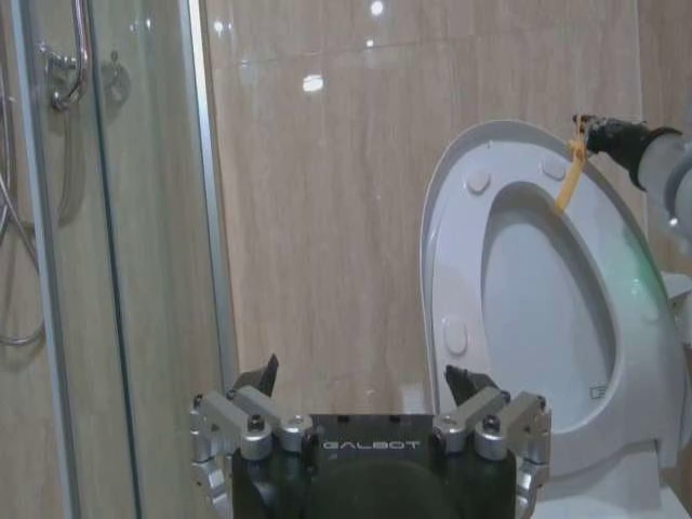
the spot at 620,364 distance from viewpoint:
51.9cm
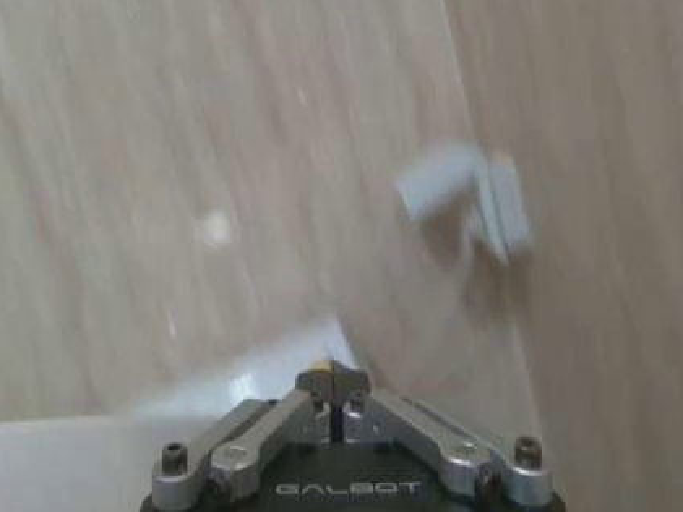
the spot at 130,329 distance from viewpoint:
79.3cm
